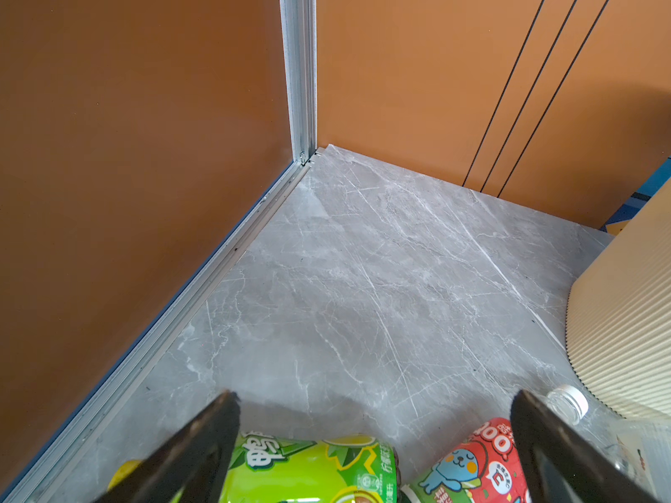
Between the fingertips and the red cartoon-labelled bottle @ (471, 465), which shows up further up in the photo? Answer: the fingertips
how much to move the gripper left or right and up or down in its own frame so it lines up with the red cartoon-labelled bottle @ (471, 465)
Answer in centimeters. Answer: 7.8 right; 16.1 down
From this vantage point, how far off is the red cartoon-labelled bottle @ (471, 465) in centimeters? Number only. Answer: 22.7
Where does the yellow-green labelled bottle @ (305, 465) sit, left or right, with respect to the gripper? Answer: left
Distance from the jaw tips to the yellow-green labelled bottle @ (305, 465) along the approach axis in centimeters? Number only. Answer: 5.7
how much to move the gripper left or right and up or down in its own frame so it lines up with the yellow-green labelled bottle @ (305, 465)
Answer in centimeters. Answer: 5.0 left; 13.9 down
